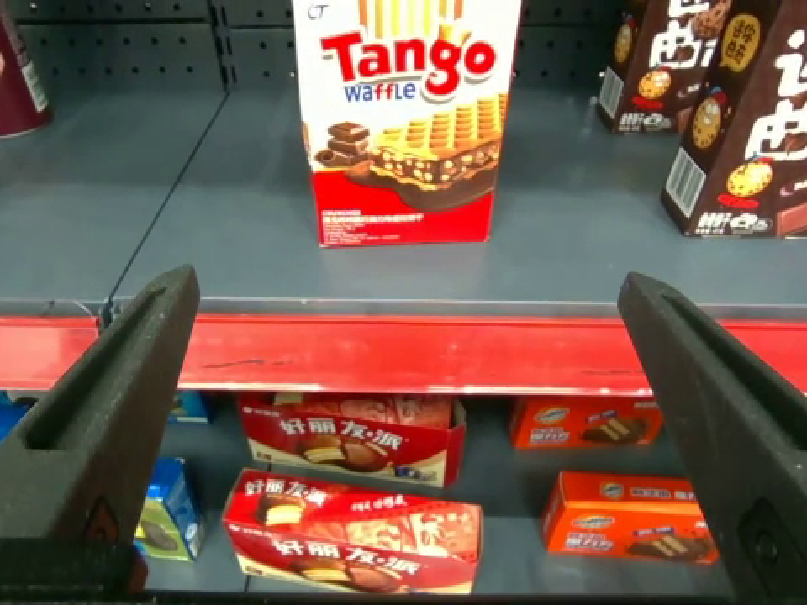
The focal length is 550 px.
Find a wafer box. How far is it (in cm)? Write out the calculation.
Position in the image: (407, 116)
Endpoints: (303, 124), (505, 124)
Apparent span = 505 − 303 = 202 px
True span ≈ 11.0 cm
Distance from the camera = focal length × true span ÷ apparent span = 550 × 11.0 ÷ 202 = 30.0 cm
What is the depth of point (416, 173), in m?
0.31
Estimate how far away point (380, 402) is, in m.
0.62
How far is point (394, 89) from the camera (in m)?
0.28
